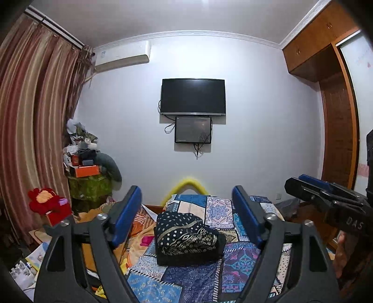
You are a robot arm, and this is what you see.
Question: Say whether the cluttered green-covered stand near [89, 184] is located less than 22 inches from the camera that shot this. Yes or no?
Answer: No.

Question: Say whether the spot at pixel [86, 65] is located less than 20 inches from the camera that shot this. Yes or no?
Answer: No.

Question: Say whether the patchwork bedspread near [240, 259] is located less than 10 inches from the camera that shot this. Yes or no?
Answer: No.

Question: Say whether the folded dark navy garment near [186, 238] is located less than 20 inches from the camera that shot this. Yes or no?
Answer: Yes.

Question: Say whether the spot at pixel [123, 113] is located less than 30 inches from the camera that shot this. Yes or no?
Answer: No.

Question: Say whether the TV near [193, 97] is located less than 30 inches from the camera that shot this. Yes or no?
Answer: No.

